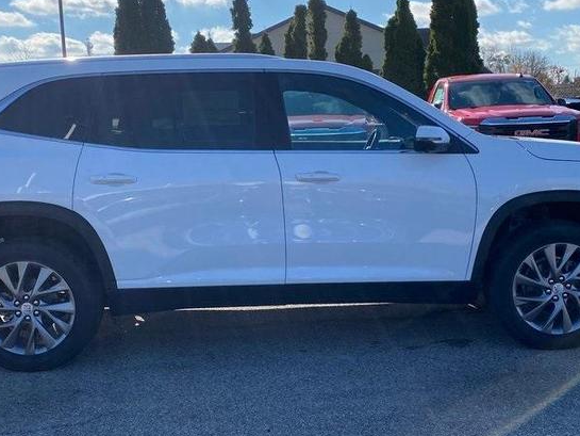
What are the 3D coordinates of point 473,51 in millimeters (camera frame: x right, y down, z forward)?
(6211, -5630, 26407)

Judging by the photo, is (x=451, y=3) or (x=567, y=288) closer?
(x=567, y=288)

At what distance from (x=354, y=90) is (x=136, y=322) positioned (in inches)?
97.0

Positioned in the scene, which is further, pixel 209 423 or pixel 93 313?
pixel 93 313

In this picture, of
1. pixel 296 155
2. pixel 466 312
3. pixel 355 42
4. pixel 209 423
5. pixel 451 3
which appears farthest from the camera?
pixel 355 42

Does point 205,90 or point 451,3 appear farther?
point 451,3

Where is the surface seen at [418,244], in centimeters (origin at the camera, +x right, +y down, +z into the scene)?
(81, 17, 488)

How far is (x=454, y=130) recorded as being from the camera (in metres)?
4.94

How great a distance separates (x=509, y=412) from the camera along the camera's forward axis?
161 inches

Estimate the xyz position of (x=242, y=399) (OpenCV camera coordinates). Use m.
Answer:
(-0.27, 1.03, 4.43)

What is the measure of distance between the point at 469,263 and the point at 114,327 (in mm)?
2674

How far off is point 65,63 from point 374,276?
7.81ft

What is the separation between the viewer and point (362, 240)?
4.86 meters

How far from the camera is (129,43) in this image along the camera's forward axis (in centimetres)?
3798

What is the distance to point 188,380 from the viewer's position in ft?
15.6

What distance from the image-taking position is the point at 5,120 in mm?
4862

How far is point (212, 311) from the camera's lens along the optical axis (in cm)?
628

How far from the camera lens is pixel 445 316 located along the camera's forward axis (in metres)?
5.91

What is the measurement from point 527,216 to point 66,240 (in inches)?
118

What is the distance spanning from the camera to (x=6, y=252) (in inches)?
189

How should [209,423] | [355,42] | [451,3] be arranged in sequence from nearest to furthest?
[209,423] → [451,3] → [355,42]

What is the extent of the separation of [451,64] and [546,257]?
2223 centimetres

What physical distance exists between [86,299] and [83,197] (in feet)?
2.06
